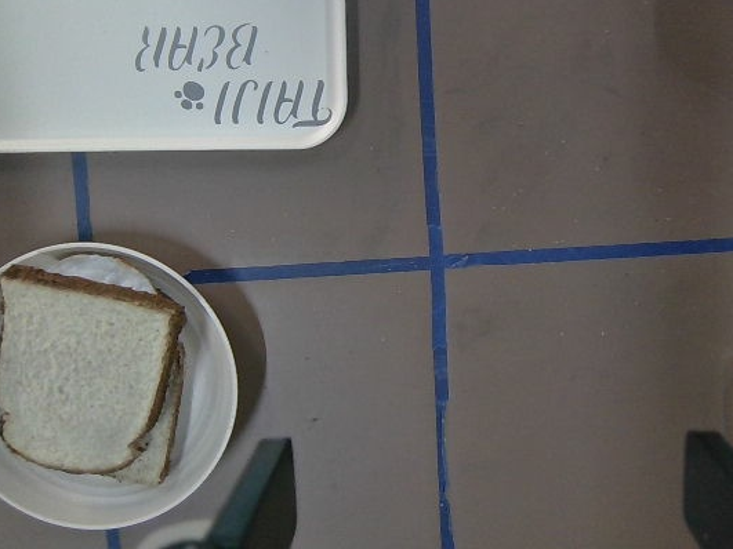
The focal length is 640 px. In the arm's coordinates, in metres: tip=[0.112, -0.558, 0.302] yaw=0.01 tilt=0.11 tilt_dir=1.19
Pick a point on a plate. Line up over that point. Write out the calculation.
Plate: pixel (77, 501)
Spot straight below the gripper: (439, 293)
Error right in the picture ≈ -0.260 m
Error up in the picture ≈ -0.141 m
Picture right, in the arm's axes = (cos(yaw), sin(yaw)) = (cos(0.01), sin(0.01)) = (1.000, 0.010)
Picture up, in the arm's axes = (-sin(yaw), cos(yaw)) = (-0.010, 1.000)
Move = error right · picture right + error up · picture up = -0.260 · (1.000, 0.010) + (-0.141) · (-0.010, 1.000) = (-0.259, -0.144) m
New position = tip + move = (0.112, -0.558) + (-0.259, -0.144) = (-0.147, -0.702) m
Length of the move = √((-0.259)² + (-0.144)²) = 0.296 m
Lined up already (within 0.02 m)? 0.296 ≥ 0.02, so no
